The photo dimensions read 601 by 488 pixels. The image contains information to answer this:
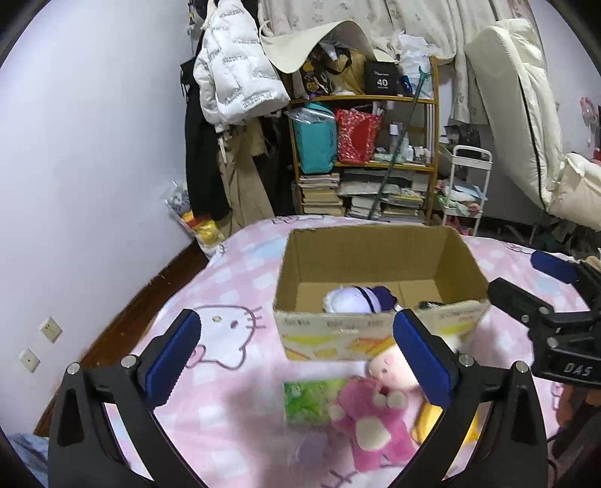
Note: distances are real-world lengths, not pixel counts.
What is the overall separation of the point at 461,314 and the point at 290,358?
0.688ft

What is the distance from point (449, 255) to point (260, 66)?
0.824 meters

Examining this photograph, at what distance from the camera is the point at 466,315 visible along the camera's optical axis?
19.3cm

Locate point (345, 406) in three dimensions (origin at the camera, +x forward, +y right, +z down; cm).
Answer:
(17.7, 4.6, 15.4)

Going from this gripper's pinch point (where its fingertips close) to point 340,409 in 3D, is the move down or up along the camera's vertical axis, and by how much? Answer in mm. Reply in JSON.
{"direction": "down", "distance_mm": 124}

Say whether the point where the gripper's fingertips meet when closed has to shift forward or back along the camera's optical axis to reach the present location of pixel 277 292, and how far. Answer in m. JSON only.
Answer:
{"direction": "forward", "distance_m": 0.097}

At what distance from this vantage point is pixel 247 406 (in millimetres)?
224

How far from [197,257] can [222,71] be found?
101.6 cm

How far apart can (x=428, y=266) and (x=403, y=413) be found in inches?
9.49

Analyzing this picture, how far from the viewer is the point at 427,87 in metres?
0.712

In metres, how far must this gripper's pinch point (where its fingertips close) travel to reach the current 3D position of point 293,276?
0.190

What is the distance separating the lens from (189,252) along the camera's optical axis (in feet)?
4.058

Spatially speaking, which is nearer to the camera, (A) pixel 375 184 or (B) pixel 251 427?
(B) pixel 251 427

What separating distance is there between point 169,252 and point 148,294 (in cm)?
25.8

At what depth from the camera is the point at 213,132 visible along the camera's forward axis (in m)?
0.886

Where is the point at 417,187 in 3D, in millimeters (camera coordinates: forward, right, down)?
(1039, 609, -290)

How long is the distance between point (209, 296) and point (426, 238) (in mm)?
382

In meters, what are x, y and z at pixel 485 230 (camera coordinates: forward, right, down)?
(1.133, 1.221, -0.094)

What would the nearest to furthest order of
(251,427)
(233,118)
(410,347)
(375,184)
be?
1. (410,347)
2. (251,427)
3. (233,118)
4. (375,184)

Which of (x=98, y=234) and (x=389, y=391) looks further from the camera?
(x=98, y=234)

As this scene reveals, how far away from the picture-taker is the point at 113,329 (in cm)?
77.7

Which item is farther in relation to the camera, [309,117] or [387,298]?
[309,117]

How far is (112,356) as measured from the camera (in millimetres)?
733

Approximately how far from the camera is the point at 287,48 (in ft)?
2.276

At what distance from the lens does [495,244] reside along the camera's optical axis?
0.420 m

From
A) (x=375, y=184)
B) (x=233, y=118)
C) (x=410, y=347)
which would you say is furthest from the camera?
(x=375, y=184)

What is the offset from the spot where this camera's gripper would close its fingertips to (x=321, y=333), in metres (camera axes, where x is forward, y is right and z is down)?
(0.089, 0.025, 0.054)
